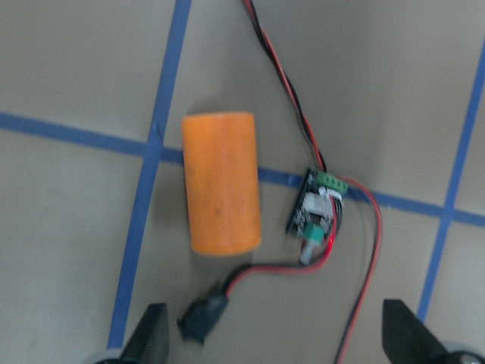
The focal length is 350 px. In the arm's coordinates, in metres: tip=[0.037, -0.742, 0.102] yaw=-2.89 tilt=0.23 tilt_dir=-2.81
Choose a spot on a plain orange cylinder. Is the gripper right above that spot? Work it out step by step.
Plain orange cylinder: at (221, 183)
Going straight down, the gripper lands at: (232, 252)
Offset right in the image ≈ -0.011 m
Offset up in the image ≈ 0.052 m
Image right, in the arm's axes = (cos(yaw), sin(yaw)) = (cos(-2.89), sin(-2.89)) = (-0.969, -0.249)
Image up, in the arm's axes = (-sin(yaw), cos(yaw)) = (0.249, -0.969)
Move = offset right × image right + offset up × image up = -0.011 × (-0.969, -0.249) + 0.052 × (0.249, -0.969) = (0.024, -0.048) m
New position = tip + move = (0.037, -0.742) + (0.024, -0.048) = (0.061, -0.790) m
Length of the move = √(0.024² + (-0.048)²) = 0.054 m
Lined up (within 0.02 m)? 0.054 ≥ 0.02, so no
